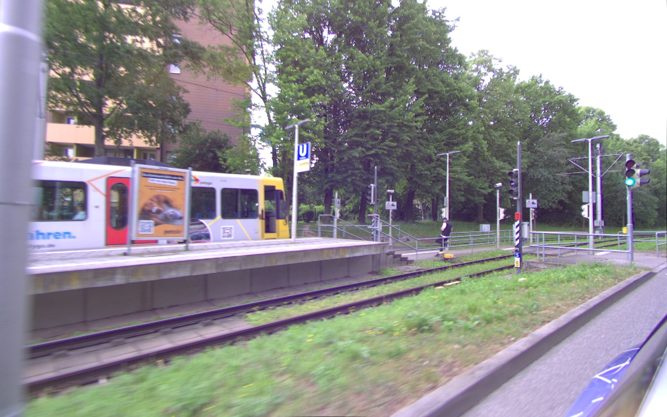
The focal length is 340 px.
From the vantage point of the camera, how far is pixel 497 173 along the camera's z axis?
3208 centimetres

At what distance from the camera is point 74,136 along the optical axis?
30.5 metres

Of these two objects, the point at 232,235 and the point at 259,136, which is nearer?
the point at 232,235

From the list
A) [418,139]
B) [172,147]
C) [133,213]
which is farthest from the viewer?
[418,139]

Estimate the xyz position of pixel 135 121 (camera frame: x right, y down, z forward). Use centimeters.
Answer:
(-1138, -468, 2027)

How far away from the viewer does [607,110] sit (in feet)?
185

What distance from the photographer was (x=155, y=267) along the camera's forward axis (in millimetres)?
6946

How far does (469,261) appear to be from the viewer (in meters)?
13.8

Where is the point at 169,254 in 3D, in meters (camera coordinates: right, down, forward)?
(-3.68, 1.11, 7.94)

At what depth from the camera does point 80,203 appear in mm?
10191

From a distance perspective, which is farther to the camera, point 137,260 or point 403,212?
point 403,212

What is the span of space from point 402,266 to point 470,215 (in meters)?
35.4

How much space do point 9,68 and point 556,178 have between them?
4070 centimetres

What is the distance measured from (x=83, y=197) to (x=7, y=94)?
30.3 feet

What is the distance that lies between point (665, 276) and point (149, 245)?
44.2 feet

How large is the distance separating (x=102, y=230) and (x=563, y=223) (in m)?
51.0

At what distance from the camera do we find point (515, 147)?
34218 millimetres

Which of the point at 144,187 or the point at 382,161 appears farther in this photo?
the point at 382,161

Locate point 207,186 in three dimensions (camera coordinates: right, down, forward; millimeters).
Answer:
(-4373, -646, 12458)

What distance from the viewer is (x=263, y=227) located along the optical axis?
44.9 ft

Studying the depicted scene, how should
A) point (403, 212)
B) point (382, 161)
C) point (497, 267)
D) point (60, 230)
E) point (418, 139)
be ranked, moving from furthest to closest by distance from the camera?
point (403, 212) > point (418, 139) > point (382, 161) > point (497, 267) > point (60, 230)

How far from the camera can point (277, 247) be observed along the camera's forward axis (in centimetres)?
944

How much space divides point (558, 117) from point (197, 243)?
40.5 m
